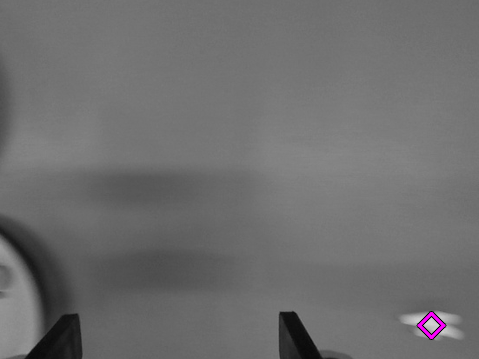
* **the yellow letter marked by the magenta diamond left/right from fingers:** 8 inches to the right
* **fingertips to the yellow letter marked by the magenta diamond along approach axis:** 4 inches
